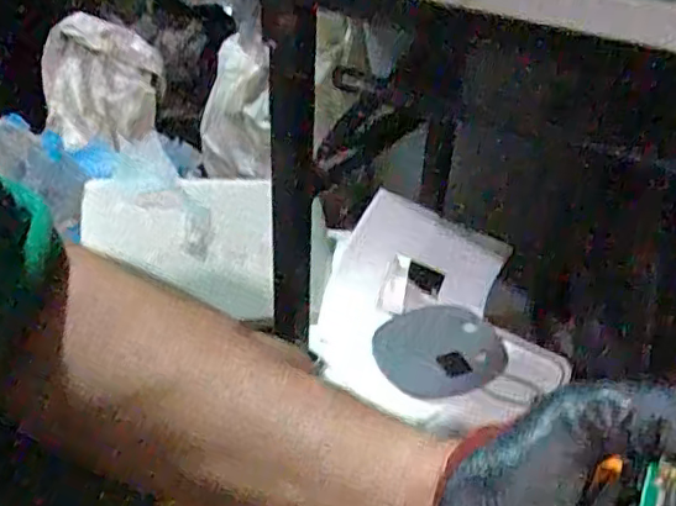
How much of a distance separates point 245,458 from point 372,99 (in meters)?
0.426

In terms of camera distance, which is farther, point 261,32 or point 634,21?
point 261,32

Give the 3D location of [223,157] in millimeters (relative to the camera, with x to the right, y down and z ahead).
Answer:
(-201, -167, 1216)

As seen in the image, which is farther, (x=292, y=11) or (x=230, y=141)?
(x=230, y=141)

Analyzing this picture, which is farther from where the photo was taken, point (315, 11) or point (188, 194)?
point (188, 194)

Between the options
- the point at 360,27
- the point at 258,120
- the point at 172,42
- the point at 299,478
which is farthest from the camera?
the point at 172,42

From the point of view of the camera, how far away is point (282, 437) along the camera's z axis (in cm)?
29.0

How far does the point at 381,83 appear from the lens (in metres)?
0.619

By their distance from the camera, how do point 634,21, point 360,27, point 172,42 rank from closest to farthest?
1. point 634,21
2. point 360,27
3. point 172,42

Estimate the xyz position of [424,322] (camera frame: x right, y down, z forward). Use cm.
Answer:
(12.8, 10.3, 103.1)

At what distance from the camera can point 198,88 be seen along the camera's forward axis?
1.941 meters

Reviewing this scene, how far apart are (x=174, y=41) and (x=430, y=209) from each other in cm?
127.1

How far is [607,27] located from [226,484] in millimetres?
337

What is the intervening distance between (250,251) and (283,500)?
66.5cm

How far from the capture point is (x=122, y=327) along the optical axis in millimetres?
329

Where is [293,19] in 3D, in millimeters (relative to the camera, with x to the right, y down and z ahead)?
(-36, -191, 568)

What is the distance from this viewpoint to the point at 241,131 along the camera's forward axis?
1.087 meters

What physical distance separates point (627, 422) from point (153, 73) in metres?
1.177

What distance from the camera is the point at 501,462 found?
25.5 centimetres

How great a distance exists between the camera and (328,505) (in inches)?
10.95

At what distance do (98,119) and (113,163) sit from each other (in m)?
0.372

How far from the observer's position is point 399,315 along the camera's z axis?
103.6 cm

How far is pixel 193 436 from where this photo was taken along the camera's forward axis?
0.989 feet
